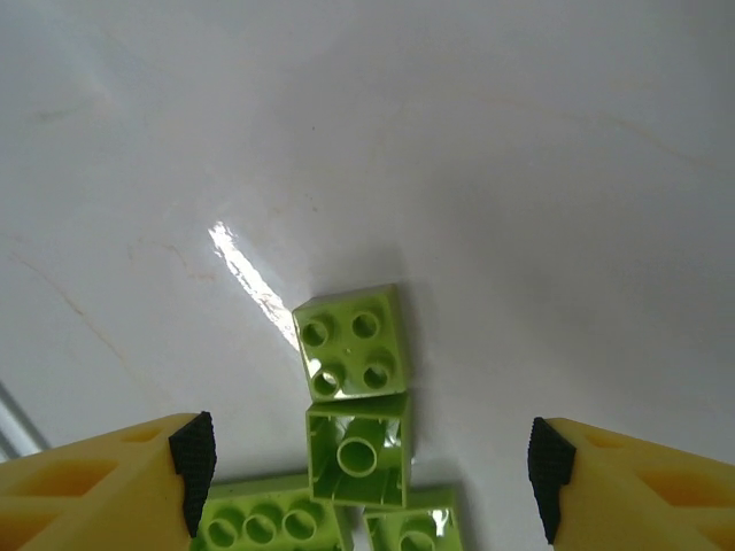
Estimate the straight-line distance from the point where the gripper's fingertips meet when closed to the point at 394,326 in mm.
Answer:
48

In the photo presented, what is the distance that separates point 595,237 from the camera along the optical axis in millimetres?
141

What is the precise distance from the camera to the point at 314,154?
0.501 ft

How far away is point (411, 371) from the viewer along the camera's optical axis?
155 mm

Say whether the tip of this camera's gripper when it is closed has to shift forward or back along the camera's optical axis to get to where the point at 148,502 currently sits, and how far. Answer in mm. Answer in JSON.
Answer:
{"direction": "back", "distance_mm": 26}

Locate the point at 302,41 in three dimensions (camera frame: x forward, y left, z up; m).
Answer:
(0.148, 0.021, 0.077)

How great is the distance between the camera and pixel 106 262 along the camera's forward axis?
173 millimetres

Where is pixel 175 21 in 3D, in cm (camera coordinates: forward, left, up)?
(15.5, 6.6, 8.8)

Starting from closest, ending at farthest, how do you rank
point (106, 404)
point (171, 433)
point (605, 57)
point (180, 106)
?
point (171, 433) < point (605, 57) < point (180, 106) < point (106, 404)

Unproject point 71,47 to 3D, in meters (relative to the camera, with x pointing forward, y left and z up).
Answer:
(0.163, 0.107, 0.083)

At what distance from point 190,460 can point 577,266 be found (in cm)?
12.2

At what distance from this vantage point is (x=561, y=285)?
14.4 centimetres

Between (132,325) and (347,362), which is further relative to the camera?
(132,325)

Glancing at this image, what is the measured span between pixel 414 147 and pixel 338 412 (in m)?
0.088

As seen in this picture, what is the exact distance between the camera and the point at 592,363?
0.480 ft

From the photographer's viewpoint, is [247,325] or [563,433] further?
[247,325]

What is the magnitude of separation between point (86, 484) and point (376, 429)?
0.088m

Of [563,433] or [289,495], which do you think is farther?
[289,495]

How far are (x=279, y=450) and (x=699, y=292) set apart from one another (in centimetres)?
15.3

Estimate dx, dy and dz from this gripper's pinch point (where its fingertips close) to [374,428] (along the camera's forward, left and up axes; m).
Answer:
(0.049, -0.002, -0.015)

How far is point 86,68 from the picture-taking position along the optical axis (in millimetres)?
163

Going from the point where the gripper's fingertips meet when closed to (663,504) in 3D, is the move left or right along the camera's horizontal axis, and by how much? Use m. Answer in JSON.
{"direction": "right", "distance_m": 0.038}

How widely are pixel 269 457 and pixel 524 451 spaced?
0.094 meters

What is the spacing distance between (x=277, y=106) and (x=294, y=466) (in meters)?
0.132

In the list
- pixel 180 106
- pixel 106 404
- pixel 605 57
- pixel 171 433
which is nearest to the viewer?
pixel 171 433

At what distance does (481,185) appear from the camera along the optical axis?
0.474 ft

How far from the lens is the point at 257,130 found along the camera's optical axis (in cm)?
15.5
